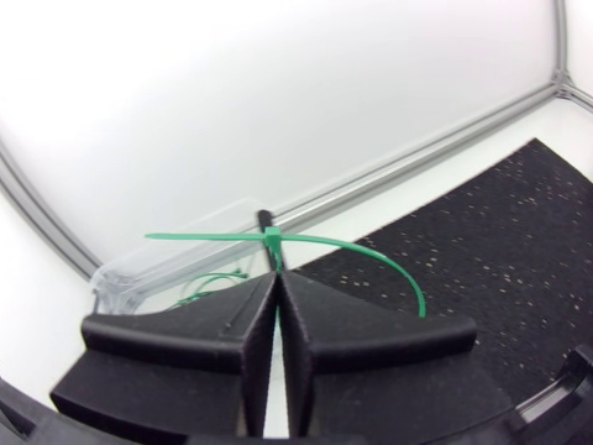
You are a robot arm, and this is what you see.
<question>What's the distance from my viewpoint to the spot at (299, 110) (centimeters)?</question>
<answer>Approximately 41.1 centimeters</answer>
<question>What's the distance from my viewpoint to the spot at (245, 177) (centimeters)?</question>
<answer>Approximately 46.0 centimeters</answer>
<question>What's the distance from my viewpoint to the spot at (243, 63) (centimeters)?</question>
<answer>Approximately 34.0 centimeters</answer>
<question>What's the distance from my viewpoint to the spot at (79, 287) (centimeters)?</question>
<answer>Approximately 42.1 centimeters</answer>
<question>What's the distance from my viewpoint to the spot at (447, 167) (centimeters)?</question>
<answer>Approximately 49.3 centimeters</answer>
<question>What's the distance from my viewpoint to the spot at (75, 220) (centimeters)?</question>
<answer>Approximately 40.5 centimeters</answer>
